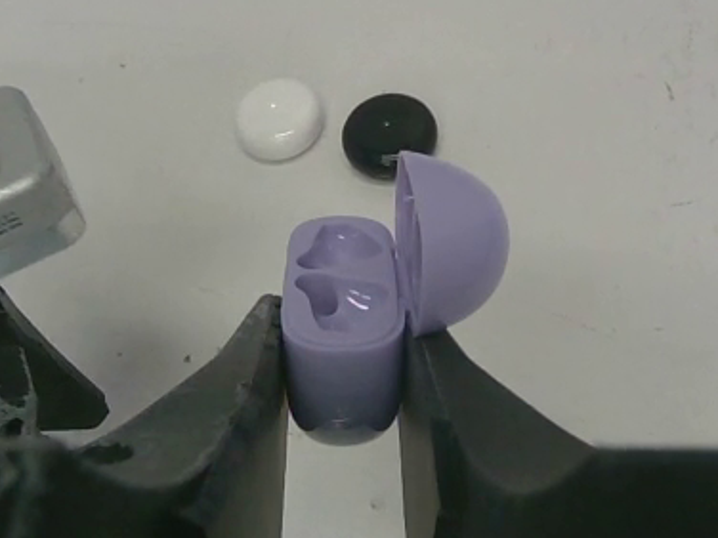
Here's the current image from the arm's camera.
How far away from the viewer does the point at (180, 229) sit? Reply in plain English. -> Close to 39.0cm.
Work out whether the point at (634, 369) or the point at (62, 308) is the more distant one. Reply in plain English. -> My answer is the point at (62, 308).
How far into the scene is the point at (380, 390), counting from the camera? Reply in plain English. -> Estimated at 11.9cm.
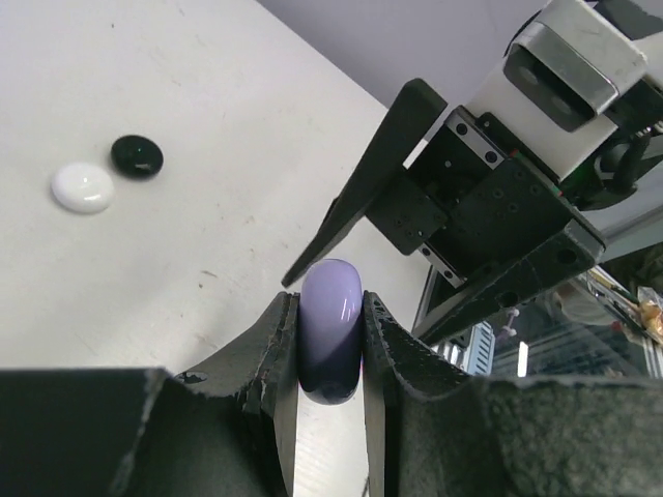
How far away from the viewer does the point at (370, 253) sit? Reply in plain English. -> Close to 53.1cm.
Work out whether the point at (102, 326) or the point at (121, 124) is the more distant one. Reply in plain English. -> My answer is the point at (121, 124).
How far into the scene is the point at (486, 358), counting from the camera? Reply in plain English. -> Estimated at 54.8cm.
